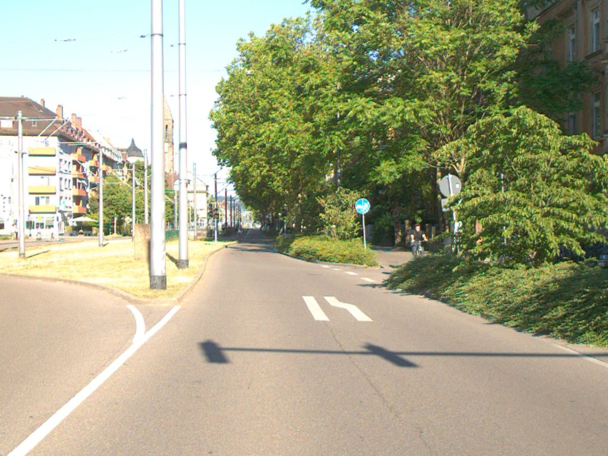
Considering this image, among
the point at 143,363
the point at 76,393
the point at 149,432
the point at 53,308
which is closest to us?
the point at 149,432

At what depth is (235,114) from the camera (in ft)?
236

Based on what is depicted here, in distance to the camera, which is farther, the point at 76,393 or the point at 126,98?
the point at 126,98

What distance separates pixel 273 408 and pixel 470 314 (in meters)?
9.15

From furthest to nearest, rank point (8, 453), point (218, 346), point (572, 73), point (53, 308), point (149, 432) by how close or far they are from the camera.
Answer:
point (572, 73), point (53, 308), point (218, 346), point (149, 432), point (8, 453)

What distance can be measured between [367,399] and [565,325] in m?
5.74

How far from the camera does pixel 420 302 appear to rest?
18885 mm

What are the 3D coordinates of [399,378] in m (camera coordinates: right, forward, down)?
(1.03, 9.58, 1.56)

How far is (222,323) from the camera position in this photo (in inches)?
562

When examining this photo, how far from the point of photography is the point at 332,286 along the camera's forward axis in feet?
77.9

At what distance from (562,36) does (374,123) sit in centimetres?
1314

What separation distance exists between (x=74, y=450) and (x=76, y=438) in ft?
1.16

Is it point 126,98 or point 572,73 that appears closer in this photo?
point 126,98

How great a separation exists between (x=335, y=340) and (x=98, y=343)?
330 cm

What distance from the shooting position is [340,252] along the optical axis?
122ft

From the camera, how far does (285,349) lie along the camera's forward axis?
11527mm

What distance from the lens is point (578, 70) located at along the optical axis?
125 ft

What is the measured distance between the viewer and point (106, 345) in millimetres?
11641

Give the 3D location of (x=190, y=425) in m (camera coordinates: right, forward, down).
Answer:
(-0.90, 6.94, 1.49)

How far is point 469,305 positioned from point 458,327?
2764 mm

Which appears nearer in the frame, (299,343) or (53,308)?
(299,343)

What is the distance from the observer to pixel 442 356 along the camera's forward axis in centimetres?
1120

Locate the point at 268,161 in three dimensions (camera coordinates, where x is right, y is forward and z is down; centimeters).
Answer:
(-312, 7736, -558)
